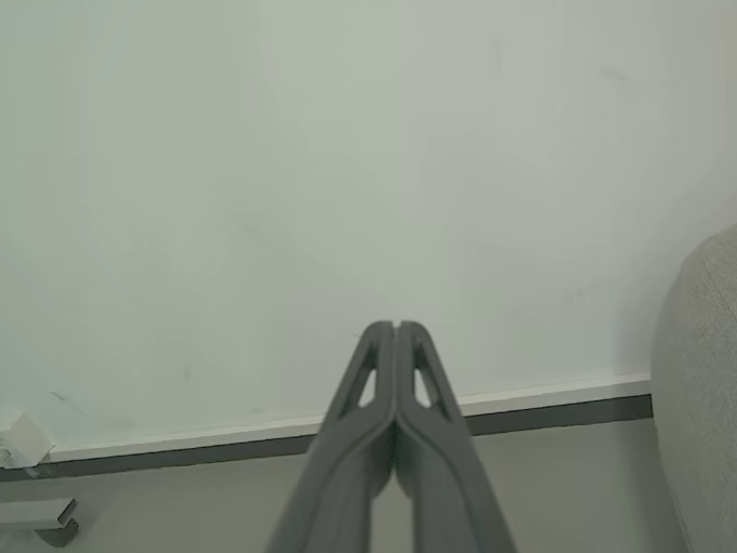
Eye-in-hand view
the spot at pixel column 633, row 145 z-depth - 19.7 in.
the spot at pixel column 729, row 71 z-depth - 17.8 in.
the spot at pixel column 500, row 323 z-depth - 25.0 in.
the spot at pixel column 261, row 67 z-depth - 21.5 in.
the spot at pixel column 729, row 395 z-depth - 11.6 in.
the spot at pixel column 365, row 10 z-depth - 19.7 in.
